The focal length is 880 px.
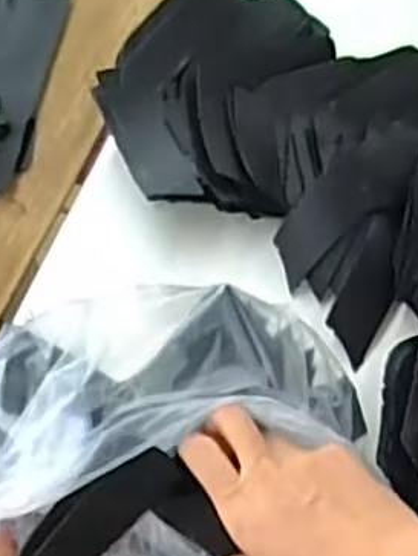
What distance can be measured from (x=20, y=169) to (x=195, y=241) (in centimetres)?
12.8

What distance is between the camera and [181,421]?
17.00 inches

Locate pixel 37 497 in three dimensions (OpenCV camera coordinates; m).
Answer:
(-0.084, 0.107, 0.423)

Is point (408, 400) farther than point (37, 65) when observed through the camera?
No

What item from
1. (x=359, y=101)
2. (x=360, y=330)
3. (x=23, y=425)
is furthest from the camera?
(x=359, y=101)

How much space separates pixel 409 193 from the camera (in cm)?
57.3

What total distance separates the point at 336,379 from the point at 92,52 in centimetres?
33.1

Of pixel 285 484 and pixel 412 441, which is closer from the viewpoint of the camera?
pixel 285 484

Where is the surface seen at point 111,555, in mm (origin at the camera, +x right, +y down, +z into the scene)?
(-51, 143, 442)

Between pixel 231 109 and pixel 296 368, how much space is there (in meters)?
0.221

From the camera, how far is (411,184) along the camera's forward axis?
0.575 m

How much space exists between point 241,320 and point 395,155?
0.201 m

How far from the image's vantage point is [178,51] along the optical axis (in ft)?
2.005

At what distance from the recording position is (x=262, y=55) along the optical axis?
0.631 m

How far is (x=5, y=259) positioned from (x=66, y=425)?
18.2cm

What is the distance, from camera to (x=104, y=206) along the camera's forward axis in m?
0.619

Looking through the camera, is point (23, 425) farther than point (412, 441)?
No

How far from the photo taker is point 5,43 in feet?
2.214

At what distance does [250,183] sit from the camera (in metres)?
0.575

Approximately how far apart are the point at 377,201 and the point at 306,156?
63mm

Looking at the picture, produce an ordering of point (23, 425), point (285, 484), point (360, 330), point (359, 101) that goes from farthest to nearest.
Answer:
point (359, 101)
point (360, 330)
point (23, 425)
point (285, 484)

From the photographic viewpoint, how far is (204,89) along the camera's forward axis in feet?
1.984

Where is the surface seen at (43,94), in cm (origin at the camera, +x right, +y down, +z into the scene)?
(-11.6, -12.6, 65.1)
